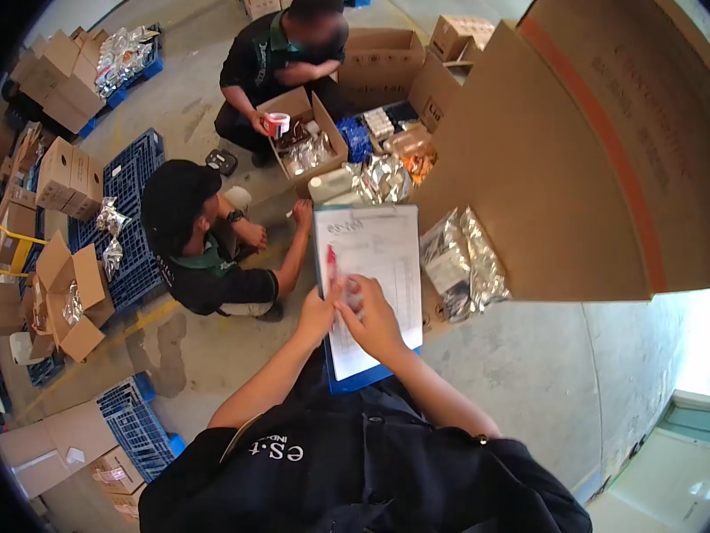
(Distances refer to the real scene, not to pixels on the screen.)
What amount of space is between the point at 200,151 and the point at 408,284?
62.17 inches

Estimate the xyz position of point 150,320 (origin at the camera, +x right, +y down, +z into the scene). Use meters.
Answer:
(-1.271, 0.323, 1.315)

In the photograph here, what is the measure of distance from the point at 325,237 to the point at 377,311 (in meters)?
0.141

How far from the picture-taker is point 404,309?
0.537 m

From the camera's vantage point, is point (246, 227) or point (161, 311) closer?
point (246, 227)

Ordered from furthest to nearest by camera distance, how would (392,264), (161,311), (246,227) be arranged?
(161,311) > (246,227) > (392,264)

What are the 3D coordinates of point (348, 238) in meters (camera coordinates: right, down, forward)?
(-0.012, -0.046, 0.455)

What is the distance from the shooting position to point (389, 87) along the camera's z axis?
1304 millimetres

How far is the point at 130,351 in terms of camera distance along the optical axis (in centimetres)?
125.2

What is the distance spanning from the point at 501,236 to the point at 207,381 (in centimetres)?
158.4

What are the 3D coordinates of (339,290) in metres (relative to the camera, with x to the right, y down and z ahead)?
(-0.026, 0.038, 0.437)

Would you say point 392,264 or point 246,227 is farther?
point 246,227

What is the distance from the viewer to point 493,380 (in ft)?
4.586

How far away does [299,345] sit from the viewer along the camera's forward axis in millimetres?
393

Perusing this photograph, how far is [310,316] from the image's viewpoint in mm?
415

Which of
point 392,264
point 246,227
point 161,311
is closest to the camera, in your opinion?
point 392,264

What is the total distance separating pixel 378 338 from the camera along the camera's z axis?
0.386 meters

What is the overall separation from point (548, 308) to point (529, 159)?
1390mm

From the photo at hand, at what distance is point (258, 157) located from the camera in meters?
1.393

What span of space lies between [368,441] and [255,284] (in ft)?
2.408

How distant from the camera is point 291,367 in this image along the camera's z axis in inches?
15.00

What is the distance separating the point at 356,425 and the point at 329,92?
1529 millimetres
